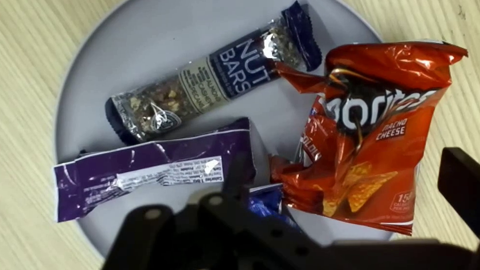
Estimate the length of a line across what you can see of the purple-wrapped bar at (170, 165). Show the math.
True size ≈ 14.3 cm
Edges: (56, 189), (250, 149)
Size in pixels = sqrt((250 - 56)^2 + (189 - 149)^2) = 198 px
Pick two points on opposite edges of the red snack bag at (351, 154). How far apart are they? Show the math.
True size ≈ 11.3 cm
Edges: (337, 219), (375, 44)
Size in pixels = sqrt((375 - 337)^2 + (219 - 44)^2) = 179 px
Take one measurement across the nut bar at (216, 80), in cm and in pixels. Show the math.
True size ≈ 15.7 cm
Edges: (116, 132), (312, 31)
Size in pixels = sqrt((312 - 116)^2 + (132 - 31)^2) = 220 px
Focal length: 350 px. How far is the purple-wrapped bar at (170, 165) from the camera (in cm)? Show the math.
Distance = focal length * true size / size in pixels = 350 * 14.3 / 198 = 25.3 cm
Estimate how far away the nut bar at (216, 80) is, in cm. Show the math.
Distance = focal length * true size / size in pixels = 350 * 15.7 / 220 = 25.0 cm
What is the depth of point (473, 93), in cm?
26.3
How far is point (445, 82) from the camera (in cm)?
20.7
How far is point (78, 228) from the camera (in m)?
0.268
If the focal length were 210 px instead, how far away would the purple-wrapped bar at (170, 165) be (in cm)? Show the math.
Distance = focal length * true size / size in pixels = 210 * 14.3 / 198 = 15.2 cm
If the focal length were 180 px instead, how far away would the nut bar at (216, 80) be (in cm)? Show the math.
Distance = focal length * true size / size in pixels = 180 * 15.7 / 220 = 12.8 cm
